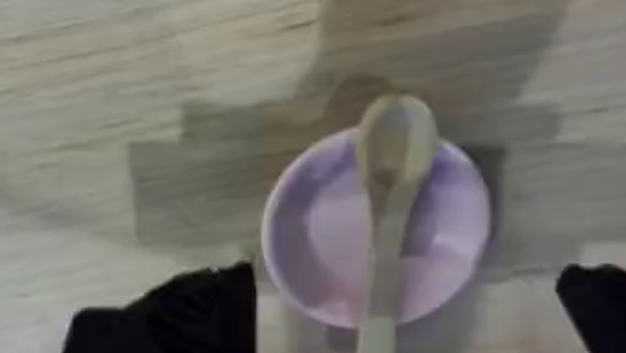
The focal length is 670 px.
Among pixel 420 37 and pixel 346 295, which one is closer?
pixel 420 37

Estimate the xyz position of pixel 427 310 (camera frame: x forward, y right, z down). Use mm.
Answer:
(244, 41, 49)

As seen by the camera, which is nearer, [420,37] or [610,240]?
[420,37]

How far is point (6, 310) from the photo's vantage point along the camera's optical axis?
240mm

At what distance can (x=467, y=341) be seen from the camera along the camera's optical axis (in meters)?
0.267

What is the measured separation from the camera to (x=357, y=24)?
21.3 cm

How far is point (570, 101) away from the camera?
0.231 meters

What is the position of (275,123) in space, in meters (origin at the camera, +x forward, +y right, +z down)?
(0.222, -0.013, -0.017)

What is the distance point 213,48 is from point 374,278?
9.4cm

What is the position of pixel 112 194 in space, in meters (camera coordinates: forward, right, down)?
(0.226, -0.069, 0.006)

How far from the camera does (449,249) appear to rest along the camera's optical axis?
0.239m

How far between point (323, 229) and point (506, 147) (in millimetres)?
68

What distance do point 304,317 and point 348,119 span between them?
0.080 m

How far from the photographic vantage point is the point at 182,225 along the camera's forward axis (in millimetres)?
234

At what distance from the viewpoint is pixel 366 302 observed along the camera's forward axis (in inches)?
9.38

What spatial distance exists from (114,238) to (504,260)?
14.4 centimetres

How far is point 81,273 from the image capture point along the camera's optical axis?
23.6 centimetres

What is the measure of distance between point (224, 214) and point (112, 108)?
0.053m

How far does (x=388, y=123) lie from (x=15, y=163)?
12.4 centimetres

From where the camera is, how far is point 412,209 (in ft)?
0.766

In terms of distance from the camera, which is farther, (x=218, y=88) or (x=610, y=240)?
(x=610, y=240)
